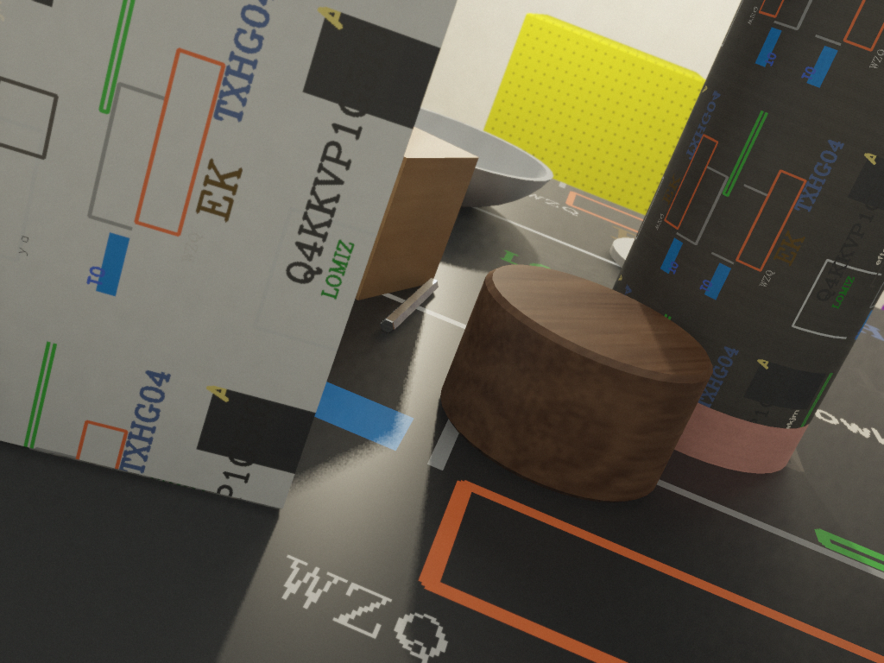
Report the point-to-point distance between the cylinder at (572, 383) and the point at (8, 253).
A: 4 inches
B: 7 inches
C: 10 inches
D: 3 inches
A: 4 inches
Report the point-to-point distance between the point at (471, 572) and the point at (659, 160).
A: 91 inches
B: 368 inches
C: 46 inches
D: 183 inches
A: 91 inches
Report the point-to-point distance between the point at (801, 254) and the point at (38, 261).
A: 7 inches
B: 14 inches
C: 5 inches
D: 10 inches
A: 7 inches
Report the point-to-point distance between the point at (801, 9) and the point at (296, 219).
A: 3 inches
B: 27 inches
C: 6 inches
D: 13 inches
C: 6 inches
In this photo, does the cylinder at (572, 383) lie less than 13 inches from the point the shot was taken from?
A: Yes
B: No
A: Yes
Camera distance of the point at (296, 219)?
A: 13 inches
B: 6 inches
B: 6 inches
